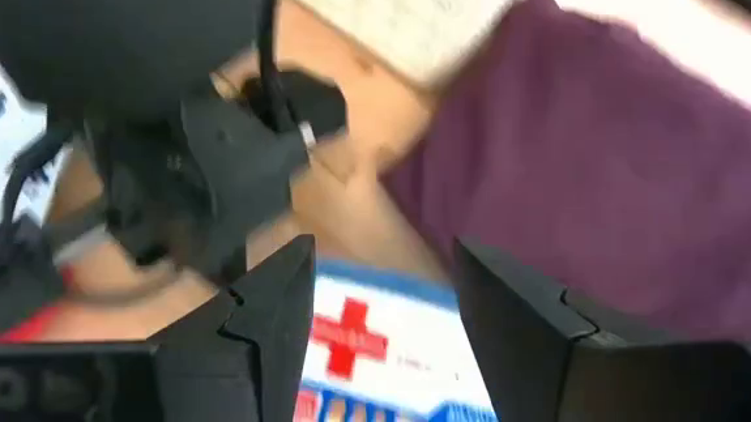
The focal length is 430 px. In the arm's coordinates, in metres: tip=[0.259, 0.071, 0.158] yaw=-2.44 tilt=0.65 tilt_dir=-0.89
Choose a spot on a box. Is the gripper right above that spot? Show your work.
Box: at (355, 336)
Where the gripper would land: (366, 292)
Error right in the picture ≈ -0.007 m
Error up in the picture ≈ -0.025 m
Picture right, in the arm's axes = (cos(yaw), sin(yaw)) = (cos(-2.44), sin(-2.44)) = (-0.764, -0.645)
Picture up, in the arm's axes = (-sin(yaw), cos(yaw)) = (0.645, -0.764)
Move = error right · picture right + error up · picture up = -0.007 · (-0.764, -0.645) + (-0.025) · (0.645, -0.764) = (-0.011, 0.024) m
Goal = tip + move = (0.259, 0.071) + (-0.011, 0.024) = (0.248, 0.095) m
Length of the move = √((-0.011)² + 0.024²) = 0.026 m
Lined up (within 0.02 m)? 0.026 ≥ 0.02, so no
